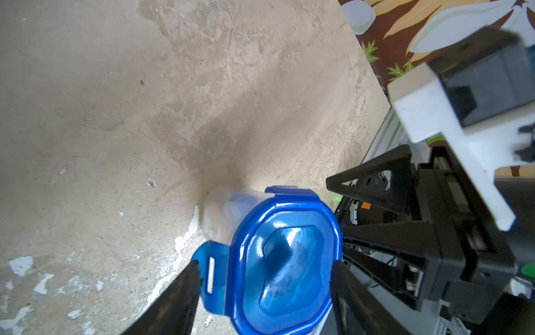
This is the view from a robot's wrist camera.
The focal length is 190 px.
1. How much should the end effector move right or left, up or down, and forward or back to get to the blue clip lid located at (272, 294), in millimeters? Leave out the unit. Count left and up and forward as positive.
(-3, -22, +2)
